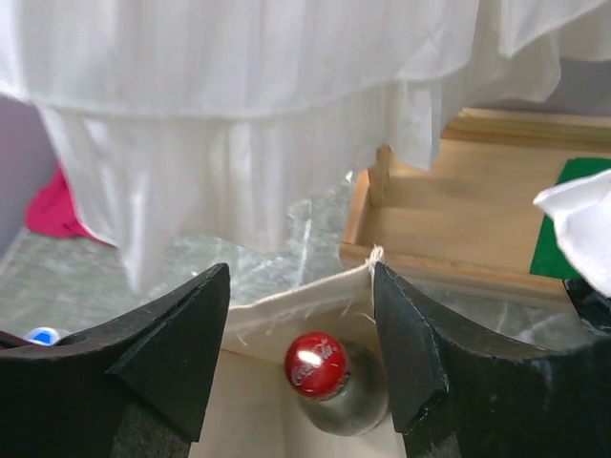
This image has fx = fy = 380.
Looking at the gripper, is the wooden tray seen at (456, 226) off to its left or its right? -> That's right.
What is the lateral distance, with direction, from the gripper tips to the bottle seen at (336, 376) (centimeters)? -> Roughly 1.5 cm to the right.
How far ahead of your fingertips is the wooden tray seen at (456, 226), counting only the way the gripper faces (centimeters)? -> 22.1 cm.
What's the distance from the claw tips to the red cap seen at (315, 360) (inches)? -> Estimated at 1.5 in.
